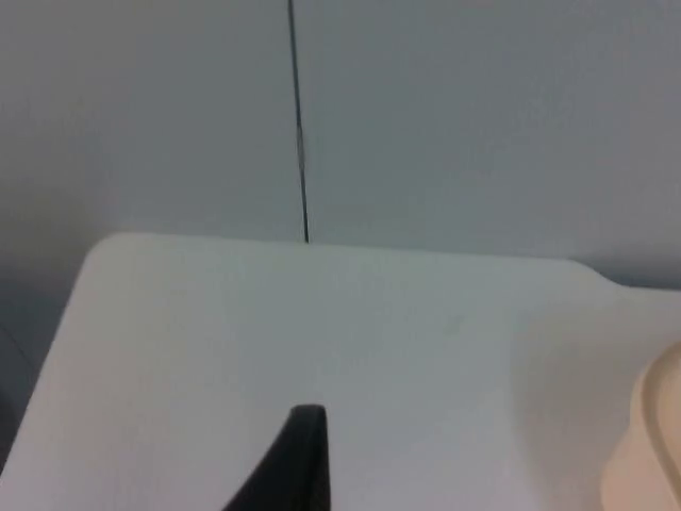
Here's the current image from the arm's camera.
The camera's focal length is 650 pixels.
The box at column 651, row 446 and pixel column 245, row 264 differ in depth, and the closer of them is the box at column 651, row 446.
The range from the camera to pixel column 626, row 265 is 65.9 centimetres.
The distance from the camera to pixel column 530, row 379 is 56.9 centimetres.
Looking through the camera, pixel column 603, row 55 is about 47.7 centimetres away.
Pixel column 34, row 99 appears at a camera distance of 53.9 centimetres.
